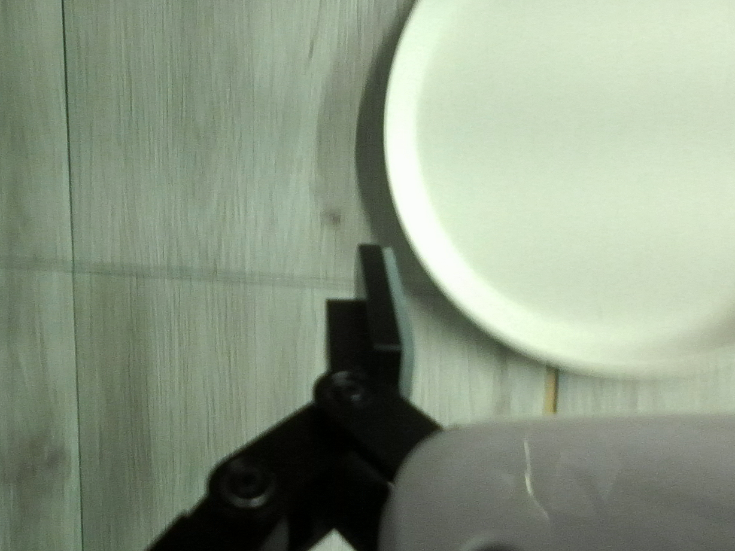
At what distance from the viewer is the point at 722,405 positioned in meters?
0.377

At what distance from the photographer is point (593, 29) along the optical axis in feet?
1.158

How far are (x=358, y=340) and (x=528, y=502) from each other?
2.23 inches

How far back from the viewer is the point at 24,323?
43.6 cm

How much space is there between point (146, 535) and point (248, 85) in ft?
1.040

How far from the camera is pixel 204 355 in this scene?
41.9cm

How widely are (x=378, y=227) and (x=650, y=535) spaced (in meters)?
0.326

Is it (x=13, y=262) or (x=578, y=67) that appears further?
(x=13, y=262)

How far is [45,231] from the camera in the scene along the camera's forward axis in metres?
0.423

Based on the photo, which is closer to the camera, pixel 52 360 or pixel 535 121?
pixel 535 121

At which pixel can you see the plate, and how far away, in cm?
(628, 133), 35.9 cm

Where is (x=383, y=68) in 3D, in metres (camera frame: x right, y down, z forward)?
(0.009, -0.120, 0.375)

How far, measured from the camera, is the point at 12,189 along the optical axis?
0.422m

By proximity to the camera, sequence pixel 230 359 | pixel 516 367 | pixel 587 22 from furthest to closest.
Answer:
1. pixel 230 359
2. pixel 516 367
3. pixel 587 22

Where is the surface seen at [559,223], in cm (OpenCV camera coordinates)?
(10.6, -2.9, 37.1)

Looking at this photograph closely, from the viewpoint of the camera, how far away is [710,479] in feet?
0.249

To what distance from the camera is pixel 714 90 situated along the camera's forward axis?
35.0cm

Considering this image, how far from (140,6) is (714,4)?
32.1 cm
